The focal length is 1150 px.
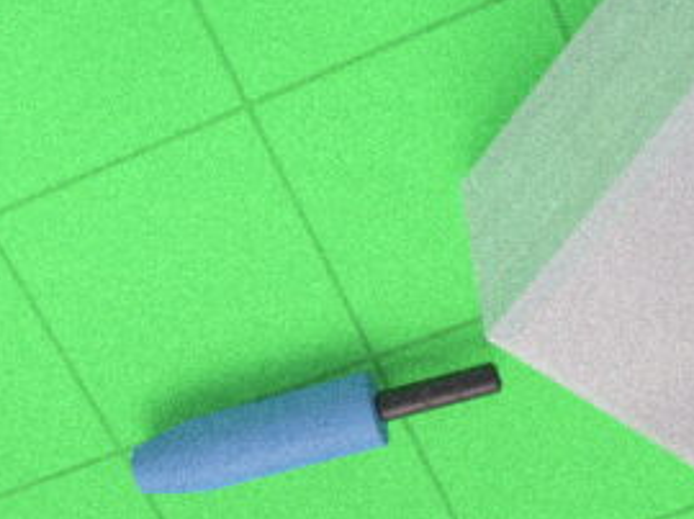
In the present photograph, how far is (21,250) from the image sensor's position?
12.8cm

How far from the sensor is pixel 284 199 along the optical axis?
0.124 m

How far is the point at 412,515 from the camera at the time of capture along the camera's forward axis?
5.57 inches

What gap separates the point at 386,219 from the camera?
12.5 cm

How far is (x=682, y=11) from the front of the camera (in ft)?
0.302

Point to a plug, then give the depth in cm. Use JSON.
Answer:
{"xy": [294, 430], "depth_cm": 12.7}

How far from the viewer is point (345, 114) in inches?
4.71

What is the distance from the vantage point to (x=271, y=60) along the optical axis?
11.7 cm
